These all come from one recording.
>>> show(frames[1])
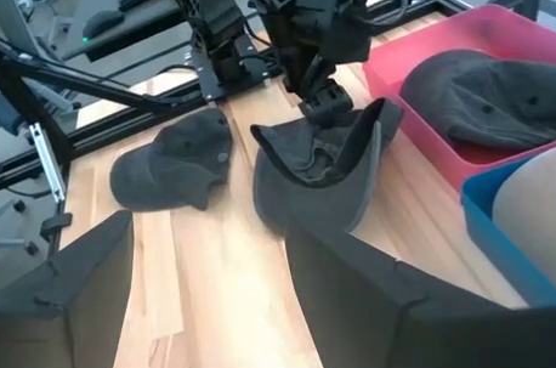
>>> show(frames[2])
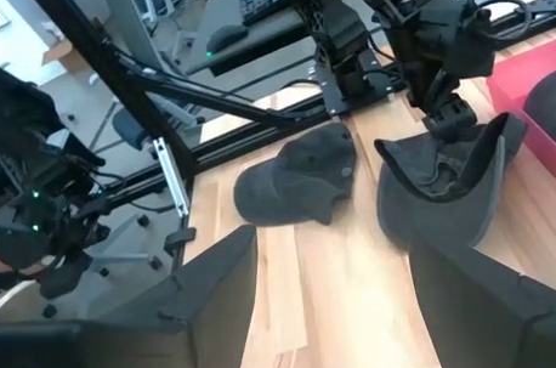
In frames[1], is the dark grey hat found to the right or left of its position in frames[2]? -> Left.
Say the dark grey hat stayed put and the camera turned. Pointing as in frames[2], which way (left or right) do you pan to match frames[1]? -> Right.
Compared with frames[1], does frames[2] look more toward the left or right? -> Left.
